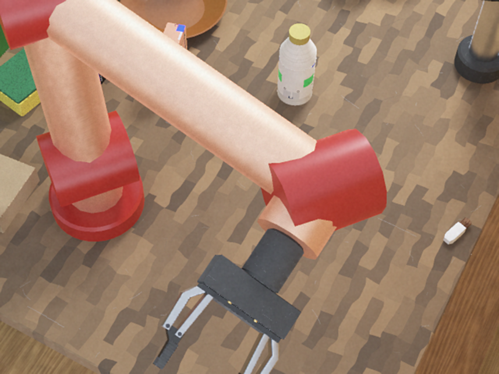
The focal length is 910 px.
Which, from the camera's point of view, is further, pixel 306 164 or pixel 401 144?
pixel 401 144

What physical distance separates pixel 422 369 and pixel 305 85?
0.89 m

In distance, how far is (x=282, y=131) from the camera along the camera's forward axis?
0.97 metres

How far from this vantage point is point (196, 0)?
1.51 metres

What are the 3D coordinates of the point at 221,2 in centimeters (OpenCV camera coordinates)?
(-4.5, -30.1, 148.4)

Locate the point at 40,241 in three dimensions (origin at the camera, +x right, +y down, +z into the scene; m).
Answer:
(-0.289, 0.076, 1.259)

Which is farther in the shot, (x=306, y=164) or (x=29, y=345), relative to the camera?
(x=29, y=345)

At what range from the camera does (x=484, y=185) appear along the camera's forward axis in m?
1.32

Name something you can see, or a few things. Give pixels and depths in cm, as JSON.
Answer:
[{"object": "bottle", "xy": [296, 66], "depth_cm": 132.0}]

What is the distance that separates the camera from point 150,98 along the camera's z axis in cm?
97.4

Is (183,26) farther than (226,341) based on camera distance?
Yes

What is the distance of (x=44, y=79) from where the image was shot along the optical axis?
1.05 metres

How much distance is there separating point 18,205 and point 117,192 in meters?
0.15

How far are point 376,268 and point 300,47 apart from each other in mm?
332

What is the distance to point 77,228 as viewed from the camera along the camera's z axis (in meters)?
1.23

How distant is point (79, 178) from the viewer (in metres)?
1.16

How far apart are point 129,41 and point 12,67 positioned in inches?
19.02

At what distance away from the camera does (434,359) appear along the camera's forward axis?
200.6 centimetres
